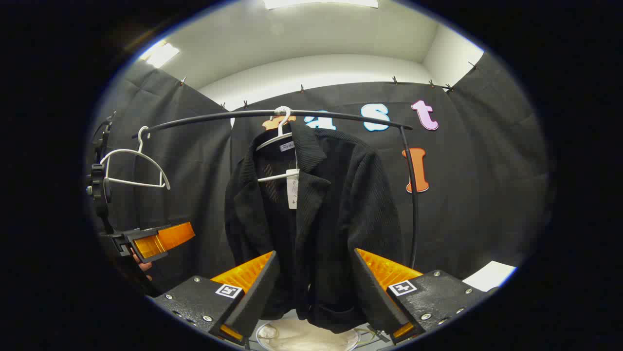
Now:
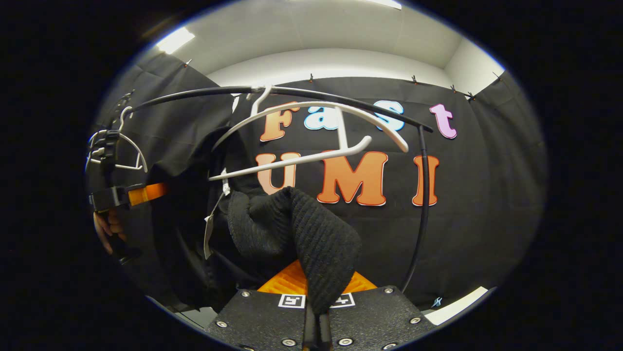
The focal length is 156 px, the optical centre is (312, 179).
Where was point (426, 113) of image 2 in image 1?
[408, 111]
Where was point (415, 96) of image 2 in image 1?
[397, 95]
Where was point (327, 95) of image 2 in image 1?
[326, 113]
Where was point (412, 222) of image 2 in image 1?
[409, 207]
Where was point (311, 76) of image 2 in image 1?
[302, 87]
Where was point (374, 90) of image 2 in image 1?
[360, 95]
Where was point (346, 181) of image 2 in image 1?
hidden
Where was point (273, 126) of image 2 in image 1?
hidden
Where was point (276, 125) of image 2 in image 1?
hidden
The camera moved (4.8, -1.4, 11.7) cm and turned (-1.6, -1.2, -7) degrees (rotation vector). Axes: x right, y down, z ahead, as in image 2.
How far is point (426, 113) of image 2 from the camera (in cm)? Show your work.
In image 1: (408, 111)
Lens distortion: too large to triangulate
Depth ≈ 68.2 cm
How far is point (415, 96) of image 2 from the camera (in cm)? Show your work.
In image 1: (397, 95)
Lens distortion: too large to triangulate
Depth ≈ 71.6 cm
